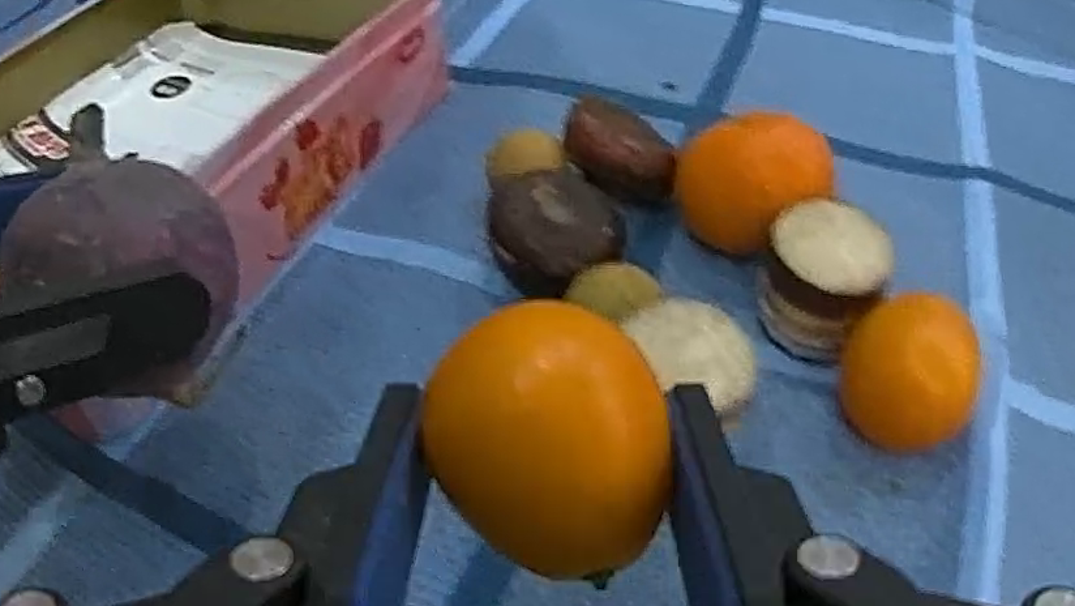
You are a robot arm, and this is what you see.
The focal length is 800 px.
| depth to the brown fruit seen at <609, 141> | 23.7 cm. |
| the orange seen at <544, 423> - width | 3.2 cm. |
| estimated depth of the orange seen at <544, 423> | 9.8 cm. |
